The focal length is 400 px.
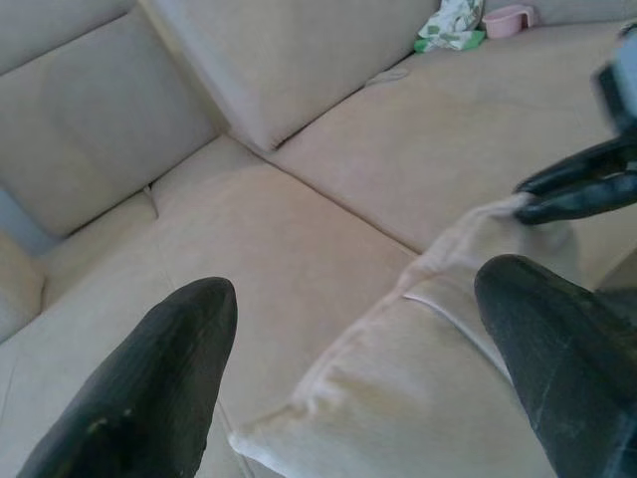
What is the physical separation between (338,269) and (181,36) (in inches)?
23.86

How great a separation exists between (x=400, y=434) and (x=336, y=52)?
2.707ft

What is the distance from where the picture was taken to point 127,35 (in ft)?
3.234

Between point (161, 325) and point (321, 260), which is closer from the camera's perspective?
point (161, 325)

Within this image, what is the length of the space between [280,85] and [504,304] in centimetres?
83.8

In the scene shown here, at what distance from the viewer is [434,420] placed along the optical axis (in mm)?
230

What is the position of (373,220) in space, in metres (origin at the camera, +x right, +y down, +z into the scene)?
(0.081, -0.032, 0.583)

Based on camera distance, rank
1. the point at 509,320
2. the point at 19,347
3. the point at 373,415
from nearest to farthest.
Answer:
the point at 509,320
the point at 373,415
the point at 19,347

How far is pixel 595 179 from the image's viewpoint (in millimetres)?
235

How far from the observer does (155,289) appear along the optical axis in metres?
0.647

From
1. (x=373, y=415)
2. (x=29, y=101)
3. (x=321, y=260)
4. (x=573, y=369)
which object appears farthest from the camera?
(x=29, y=101)

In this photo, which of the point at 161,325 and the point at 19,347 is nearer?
the point at 161,325

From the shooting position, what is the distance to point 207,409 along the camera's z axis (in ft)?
0.260

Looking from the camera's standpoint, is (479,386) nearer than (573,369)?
No

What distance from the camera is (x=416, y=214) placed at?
543mm

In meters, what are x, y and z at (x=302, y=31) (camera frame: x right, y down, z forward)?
(-0.034, -0.445, 0.836)

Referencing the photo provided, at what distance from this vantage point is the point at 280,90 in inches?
33.27

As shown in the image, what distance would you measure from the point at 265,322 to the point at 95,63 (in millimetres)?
868

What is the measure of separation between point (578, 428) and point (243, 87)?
0.856 m

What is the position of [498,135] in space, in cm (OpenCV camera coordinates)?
(25.5, -15.1, 56.3)

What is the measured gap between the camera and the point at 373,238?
54.7 centimetres

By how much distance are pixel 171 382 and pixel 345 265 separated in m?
0.458

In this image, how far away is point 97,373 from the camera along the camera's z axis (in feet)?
0.213
